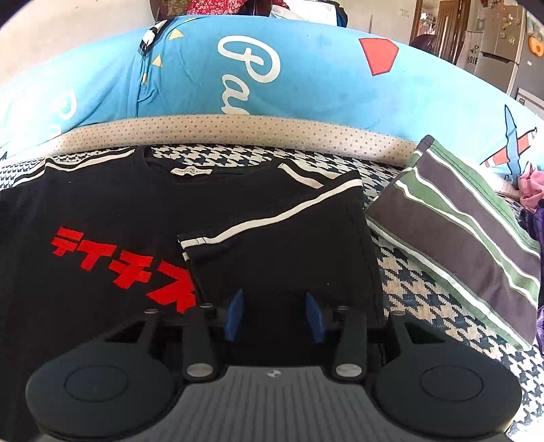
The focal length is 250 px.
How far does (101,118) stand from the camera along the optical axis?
28.5 centimetres

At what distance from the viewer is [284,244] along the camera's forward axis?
18.1 cm

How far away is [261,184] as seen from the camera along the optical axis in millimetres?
223

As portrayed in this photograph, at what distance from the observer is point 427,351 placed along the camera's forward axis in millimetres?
57

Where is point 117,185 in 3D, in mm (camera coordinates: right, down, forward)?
(-156, -51, 216)

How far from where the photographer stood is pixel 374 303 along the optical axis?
0.488ft

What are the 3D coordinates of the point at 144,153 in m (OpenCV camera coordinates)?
(-0.150, -0.096, 0.257)

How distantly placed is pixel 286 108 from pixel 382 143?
0.422 ft

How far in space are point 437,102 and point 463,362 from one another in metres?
0.361

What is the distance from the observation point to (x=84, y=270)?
15.9cm

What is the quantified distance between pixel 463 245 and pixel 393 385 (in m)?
0.167

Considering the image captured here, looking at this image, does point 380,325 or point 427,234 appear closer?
point 380,325

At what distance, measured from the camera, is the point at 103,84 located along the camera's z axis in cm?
25.9

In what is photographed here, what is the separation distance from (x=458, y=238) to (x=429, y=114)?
0.721 ft

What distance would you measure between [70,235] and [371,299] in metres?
0.256

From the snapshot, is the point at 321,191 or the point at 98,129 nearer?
the point at 321,191

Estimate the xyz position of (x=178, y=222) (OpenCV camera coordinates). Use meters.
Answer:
(-0.076, -0.011, 0.192)

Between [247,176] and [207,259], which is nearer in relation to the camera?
[207,259]

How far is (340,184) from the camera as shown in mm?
202

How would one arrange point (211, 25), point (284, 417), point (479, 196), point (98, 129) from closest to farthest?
1. point (284, 417)
2. point (479, 196)
3. point (211, 25)
4. point (98, 129)

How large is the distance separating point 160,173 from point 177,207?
55 millimetres

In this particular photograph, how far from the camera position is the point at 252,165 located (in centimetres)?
26.1

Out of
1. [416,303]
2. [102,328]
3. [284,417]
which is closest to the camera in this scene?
[284,417]
